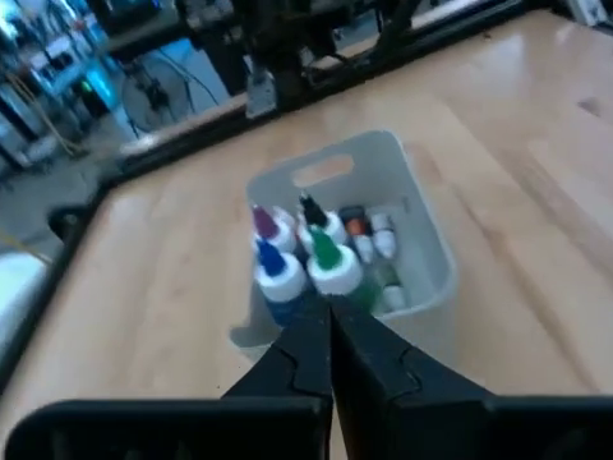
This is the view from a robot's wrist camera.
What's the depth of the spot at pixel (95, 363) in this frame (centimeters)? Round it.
39 centimeters.
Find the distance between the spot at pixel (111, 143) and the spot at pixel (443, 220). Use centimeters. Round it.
376 centimeters.
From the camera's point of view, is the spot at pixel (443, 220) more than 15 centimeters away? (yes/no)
Yes.
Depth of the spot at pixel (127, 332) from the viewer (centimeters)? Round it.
41 centimeters.
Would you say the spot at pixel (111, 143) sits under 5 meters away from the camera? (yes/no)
Yes.
